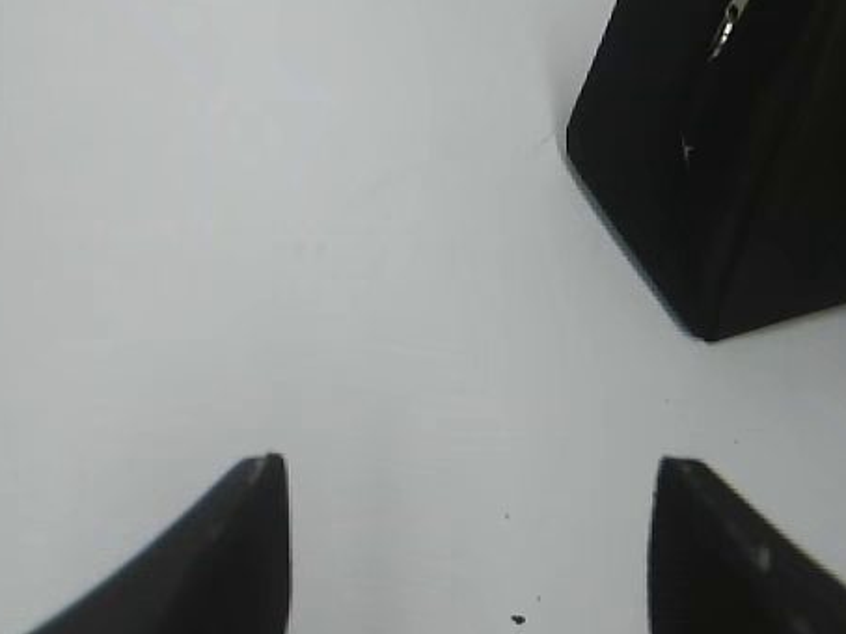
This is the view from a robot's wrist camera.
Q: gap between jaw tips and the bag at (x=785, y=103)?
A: The gap is 283 mm.
